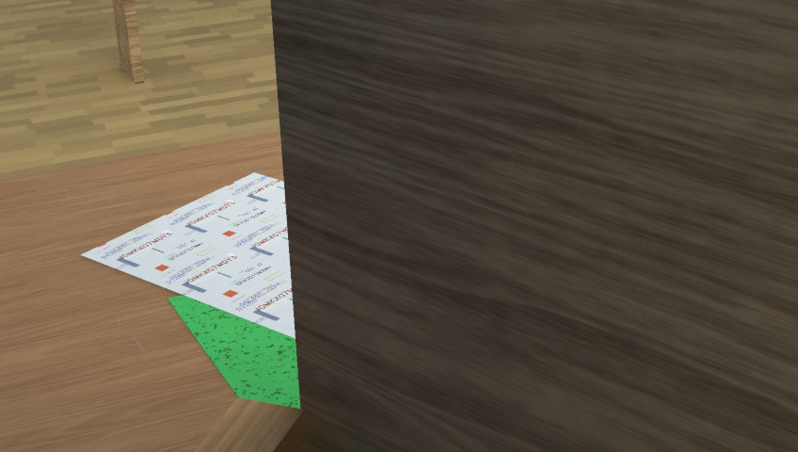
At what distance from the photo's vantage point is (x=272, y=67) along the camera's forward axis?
3.840 meters

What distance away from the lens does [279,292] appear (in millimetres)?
991

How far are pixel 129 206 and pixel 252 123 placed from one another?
7.482 ft

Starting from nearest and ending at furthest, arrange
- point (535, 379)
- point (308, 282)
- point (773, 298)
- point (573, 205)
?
point (773, 298), point (573, 205), point (535, 379), point (308, 282)

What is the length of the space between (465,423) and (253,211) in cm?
49.4

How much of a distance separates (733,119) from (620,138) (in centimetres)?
5.6

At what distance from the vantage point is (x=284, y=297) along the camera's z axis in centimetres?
98.4

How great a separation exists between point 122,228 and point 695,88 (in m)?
0.700

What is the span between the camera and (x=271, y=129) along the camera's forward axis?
11.048ft

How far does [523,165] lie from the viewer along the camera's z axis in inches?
23.13

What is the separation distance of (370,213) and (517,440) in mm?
141

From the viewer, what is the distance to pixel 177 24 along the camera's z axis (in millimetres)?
4288

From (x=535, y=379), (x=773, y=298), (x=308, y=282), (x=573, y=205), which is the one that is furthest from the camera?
(x=308, y=282)

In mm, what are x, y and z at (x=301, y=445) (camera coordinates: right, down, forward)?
(-57, 129, 749)

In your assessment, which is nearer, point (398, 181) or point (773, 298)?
point (773, 298)

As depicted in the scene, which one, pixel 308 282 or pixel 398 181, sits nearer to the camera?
pixel 398 181

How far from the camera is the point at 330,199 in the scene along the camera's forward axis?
69.6 cm

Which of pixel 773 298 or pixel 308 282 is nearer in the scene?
pixel 773 298

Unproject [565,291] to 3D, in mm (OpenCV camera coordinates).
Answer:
(78, 31, 596)

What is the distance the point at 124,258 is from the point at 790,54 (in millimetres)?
693

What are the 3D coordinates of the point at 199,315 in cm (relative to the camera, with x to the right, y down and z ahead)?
(-15.0, 6.8, 96.1)

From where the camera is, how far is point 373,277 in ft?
2.272

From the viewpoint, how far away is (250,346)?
919 millimetres
